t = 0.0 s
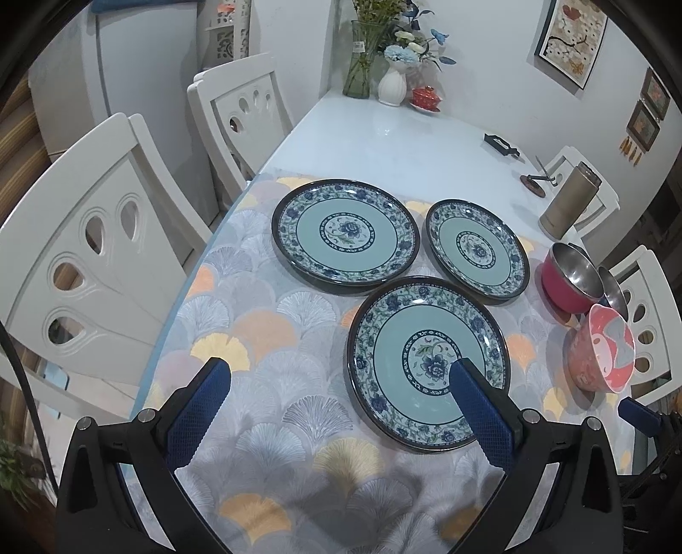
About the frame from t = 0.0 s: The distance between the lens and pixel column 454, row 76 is 635 mm.
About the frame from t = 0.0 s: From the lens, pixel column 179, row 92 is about 646 mm away.
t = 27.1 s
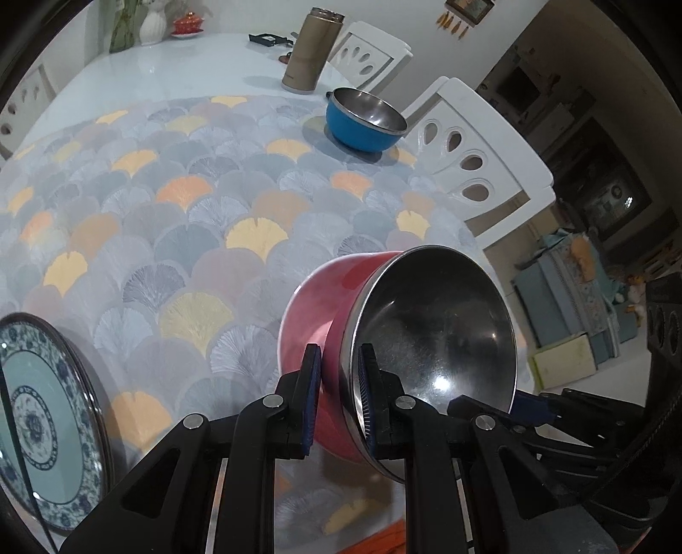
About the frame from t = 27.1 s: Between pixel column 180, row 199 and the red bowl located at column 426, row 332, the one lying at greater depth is pixel column 180, row 199.
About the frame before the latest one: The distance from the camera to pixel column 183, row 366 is 198 mm.
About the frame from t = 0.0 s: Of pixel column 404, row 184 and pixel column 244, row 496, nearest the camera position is pixel column 244, row 496.
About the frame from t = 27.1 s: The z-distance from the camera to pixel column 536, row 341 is 1529 mm.
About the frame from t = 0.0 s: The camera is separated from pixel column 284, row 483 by 160 mm.
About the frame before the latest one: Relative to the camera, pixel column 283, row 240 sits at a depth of 282 mm.
